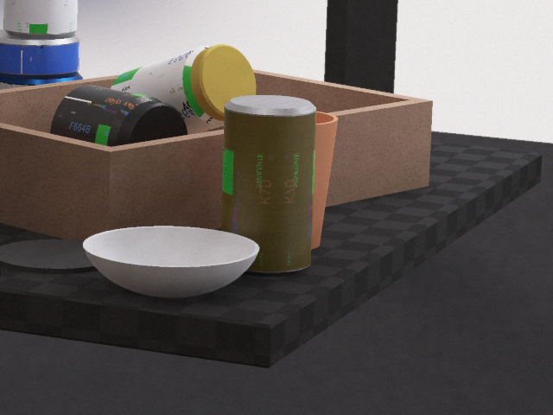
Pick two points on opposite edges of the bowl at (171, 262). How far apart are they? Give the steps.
Actual span ≈ 11.0 cm
Opposite edges: (92, 262), (252, 262)
Span in the image = 252 - 92 = 160 px
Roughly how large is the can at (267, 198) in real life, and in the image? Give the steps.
Actual span ≈ 13.1 cm
Opposite edges: (265, 276), (270, 95)
Span in the image = √((270 - 265)² + (276 - 95)²) = 181 px
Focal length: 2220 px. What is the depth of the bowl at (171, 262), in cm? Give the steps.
Distance = focal length · actual span / span in the image = 2220 · 11.0 / 160 = 152.6 cm
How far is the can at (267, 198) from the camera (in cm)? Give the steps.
Distance = focal length · actual span / span in the image = 2220 · 13.1 / 181 = 160.7 cm
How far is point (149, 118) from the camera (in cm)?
181.7
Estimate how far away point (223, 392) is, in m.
3.81
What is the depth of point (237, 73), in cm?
186.7
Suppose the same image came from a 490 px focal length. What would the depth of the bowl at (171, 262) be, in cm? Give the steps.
Distance = focal length · actual span / span in the image = 490 · 11.0 / 160 = 33.7 cm
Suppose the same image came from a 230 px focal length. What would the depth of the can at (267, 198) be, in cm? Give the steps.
Distance = focal length · actual span / span in the image = 230 · 13.1 / 181 = 16.6 cm
